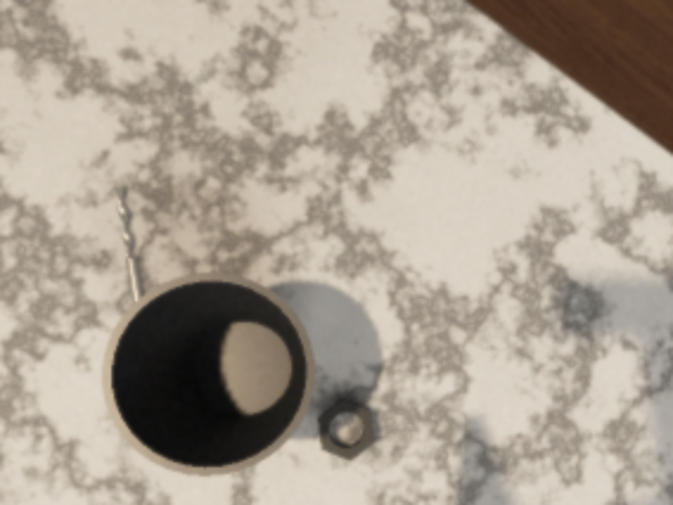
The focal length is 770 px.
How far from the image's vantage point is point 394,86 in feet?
1.331

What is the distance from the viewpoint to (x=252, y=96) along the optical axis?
40.5 centimetres

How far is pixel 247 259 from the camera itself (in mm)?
394

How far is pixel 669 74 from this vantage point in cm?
122.4

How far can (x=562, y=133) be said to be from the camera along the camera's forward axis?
1.322 feet

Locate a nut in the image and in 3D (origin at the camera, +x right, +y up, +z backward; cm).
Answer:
(359, 444), at (1.1, -9.2, -36.9)

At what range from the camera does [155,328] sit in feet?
1.027

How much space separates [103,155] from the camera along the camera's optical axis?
400 mm

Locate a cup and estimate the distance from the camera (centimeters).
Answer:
(209,373), 38.3 centimeters

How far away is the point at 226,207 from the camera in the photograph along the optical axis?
1.304 ft
